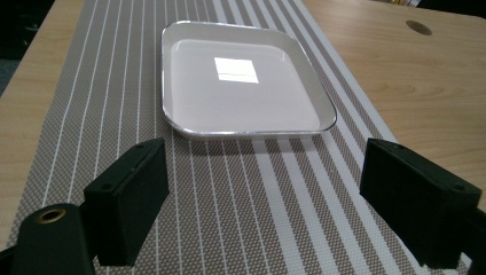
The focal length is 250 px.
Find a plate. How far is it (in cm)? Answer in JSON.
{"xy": [241, 80], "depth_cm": 24.8}
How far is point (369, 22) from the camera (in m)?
0.408
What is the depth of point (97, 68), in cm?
22.0
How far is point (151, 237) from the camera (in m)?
0.148
